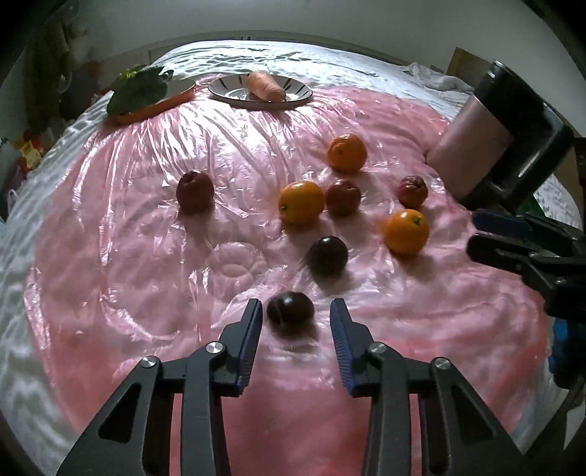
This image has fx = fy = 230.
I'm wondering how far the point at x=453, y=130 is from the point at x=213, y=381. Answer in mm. 391 mm
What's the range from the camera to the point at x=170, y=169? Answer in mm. 180 mm
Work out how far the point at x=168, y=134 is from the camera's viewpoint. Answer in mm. 208 mm
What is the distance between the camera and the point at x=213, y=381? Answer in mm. 62 mm
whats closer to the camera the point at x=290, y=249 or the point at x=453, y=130 the point at x=290, y=249
